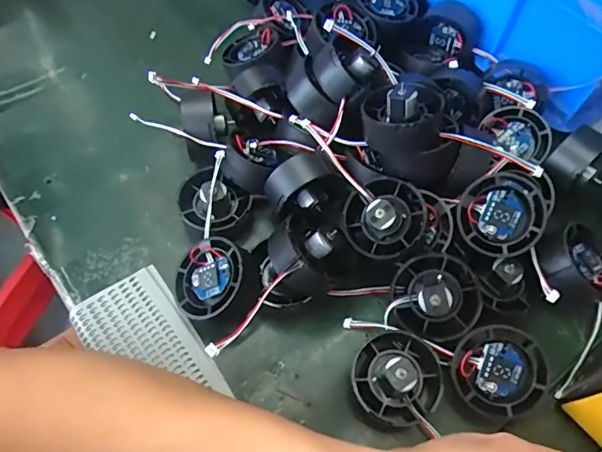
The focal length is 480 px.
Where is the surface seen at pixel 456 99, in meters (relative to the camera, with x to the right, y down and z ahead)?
(0.119, -0.097, 0.370)

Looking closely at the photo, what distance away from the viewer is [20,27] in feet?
1.579

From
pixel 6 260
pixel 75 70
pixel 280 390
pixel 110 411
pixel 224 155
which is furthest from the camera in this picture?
pixel 6 260

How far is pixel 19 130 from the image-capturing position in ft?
1.335

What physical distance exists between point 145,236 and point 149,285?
0.124ft

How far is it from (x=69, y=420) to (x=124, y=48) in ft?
1.114

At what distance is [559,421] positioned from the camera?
0.297 meters

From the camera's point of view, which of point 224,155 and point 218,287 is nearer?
point 218,287

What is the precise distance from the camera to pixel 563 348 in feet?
1.041

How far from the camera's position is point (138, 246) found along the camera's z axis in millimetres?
350

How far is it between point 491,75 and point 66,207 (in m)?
0.346

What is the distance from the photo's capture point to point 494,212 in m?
0.311

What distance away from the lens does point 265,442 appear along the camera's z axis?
0.708 feet

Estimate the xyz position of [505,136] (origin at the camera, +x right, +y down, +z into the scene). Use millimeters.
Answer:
(156, -69, 369)

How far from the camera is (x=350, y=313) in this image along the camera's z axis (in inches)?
12.71

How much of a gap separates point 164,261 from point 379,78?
0.202 m

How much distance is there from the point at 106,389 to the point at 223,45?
28.9cm

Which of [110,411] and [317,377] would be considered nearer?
[110,411]

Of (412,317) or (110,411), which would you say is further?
(412,317)

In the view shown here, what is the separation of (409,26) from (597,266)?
0.241m

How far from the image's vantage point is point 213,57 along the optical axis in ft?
1.331

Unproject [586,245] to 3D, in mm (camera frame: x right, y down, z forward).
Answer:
(192, 13, 325)

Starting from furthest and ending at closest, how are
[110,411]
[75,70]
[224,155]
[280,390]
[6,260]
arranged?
[6,260]
[75,70]
[224,155]
[280,390]
[110,411]
